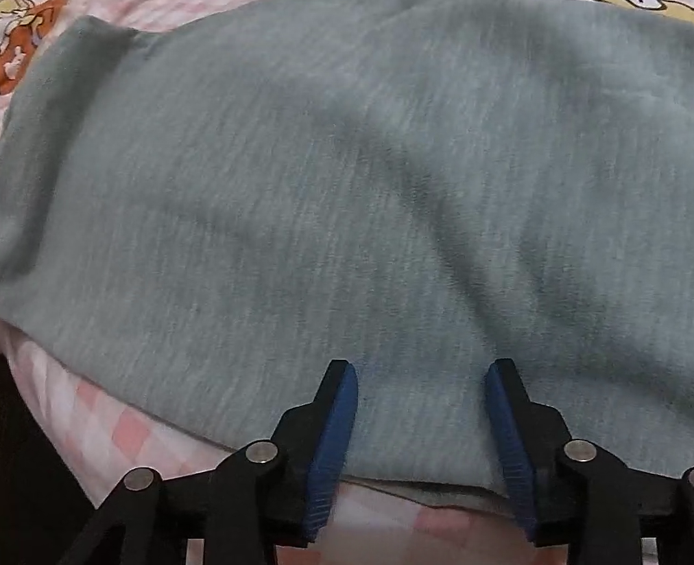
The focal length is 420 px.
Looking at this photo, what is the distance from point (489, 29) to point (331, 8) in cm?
7.6

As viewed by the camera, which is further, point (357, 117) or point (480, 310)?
point (357, 117)

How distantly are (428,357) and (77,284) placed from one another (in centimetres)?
16.5

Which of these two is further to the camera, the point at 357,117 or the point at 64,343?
the point at 64,343

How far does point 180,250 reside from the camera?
0.148 metres

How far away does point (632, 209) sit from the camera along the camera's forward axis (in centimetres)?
9.2

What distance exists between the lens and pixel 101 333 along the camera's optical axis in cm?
15.8

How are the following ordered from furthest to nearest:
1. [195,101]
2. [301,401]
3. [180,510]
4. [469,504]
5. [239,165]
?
[195,101]
[239,165]
[301,401]
[469,504]
[180,510]

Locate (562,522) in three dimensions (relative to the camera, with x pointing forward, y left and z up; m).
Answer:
(0.060, -0.037, -0.044)

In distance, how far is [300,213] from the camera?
12.9 cm

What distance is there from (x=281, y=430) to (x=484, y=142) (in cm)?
9.4

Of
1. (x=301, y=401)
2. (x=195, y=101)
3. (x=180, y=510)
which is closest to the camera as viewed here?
(x=180, y=510)

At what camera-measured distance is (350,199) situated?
0.124m

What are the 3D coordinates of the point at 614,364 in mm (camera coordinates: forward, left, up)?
(87, -64, -21)

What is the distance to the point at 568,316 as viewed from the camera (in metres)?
0.094

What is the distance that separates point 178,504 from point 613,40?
0.597ft

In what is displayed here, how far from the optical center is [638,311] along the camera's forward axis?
0.284 ft

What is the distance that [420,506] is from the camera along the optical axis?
0.326ft

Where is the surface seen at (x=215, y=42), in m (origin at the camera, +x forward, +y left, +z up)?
(0.180, 0.071, 0.116)

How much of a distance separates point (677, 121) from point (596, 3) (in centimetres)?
6.1

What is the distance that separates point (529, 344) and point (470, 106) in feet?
0.242

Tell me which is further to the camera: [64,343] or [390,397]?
[64,343]

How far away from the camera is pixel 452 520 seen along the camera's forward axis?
0.314 feet
